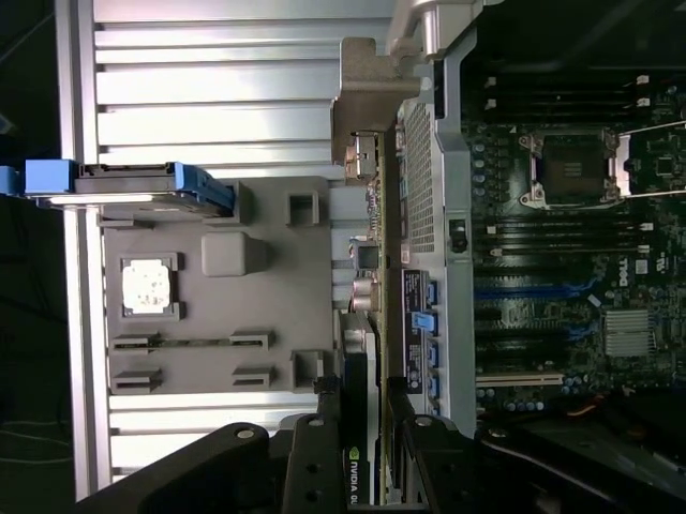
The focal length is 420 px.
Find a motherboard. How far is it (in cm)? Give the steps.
Location: (580, 163)
Opposite edges: (573, 77), (578, 394)
Apparent span = √((578 - 573)² + (394 - 77)²) = 317 px
Physical span ≈ 30.3 cm
Depth = focal length × physical span / apparent span = 420 × 30.3 / 317 = 40.1 cm
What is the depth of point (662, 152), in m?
0.40
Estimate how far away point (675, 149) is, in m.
0.40
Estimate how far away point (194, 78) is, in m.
0.41
